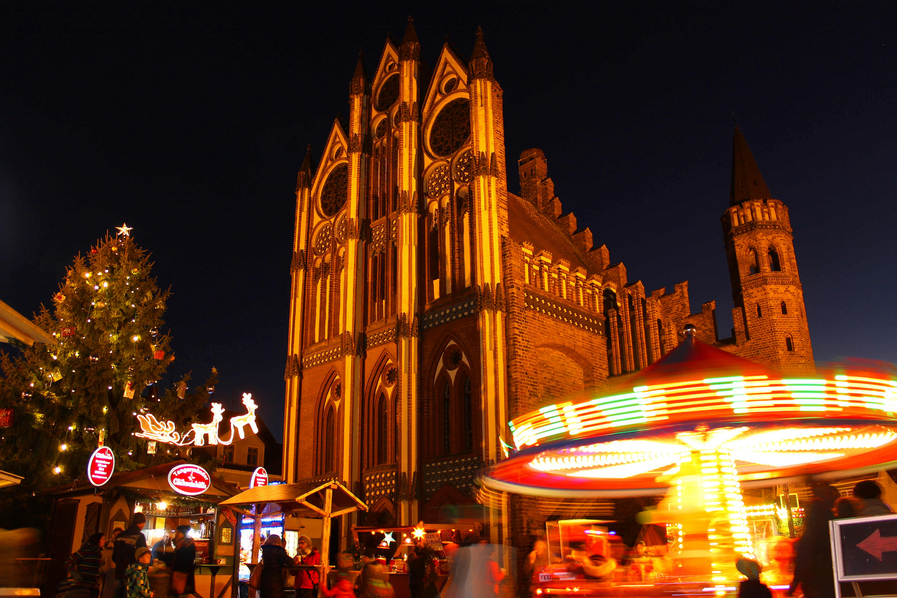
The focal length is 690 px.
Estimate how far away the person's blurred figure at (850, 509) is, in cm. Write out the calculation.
Opposite edges: (834, 507), (863, 507)
True span ≈ 30.1 cm
Span in the image = 863 - 834 = 29 px
Distance from the camera = focal length * true span / span in the image = 690 * 30.1 / 29 = 716.2 cm
